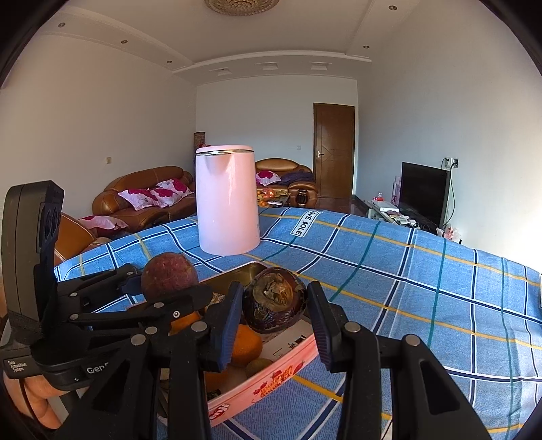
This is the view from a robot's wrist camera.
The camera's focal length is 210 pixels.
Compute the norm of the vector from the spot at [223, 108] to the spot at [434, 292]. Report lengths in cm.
approximately 470.2cm
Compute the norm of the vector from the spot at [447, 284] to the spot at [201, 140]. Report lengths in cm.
approximately 472.9cm
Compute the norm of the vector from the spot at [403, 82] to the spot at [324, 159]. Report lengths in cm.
approximately 253.9cm
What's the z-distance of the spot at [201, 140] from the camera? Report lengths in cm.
approximately 404.8cm
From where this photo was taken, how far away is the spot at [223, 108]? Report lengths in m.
approximately 3.806m
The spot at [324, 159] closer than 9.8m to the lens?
yes
